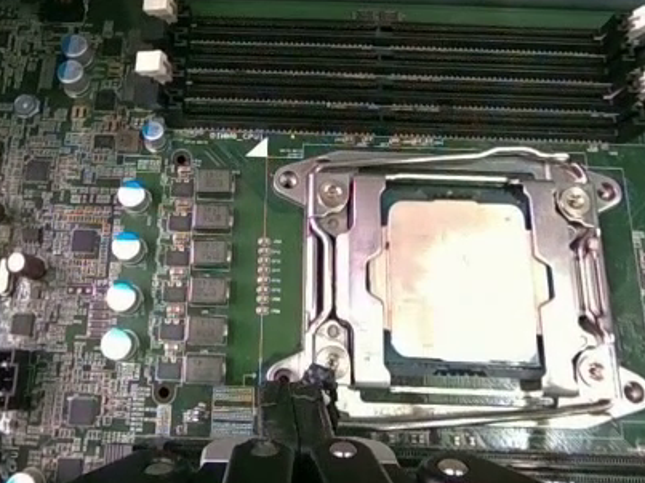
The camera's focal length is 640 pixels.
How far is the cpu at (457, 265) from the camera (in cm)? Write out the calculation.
True span ≈ 4.4 cm
Opposite edges: (455, 362), (459, 200)
Span in pixels = √((459 − 455)² + (362 − 200)²) = 162 px
Distance = focal length × true span / span in pixels = 640 × 4.4 / 162 = 17.4 cm
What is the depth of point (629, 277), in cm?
18.2
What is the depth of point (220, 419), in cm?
17.0
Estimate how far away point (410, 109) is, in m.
0.19
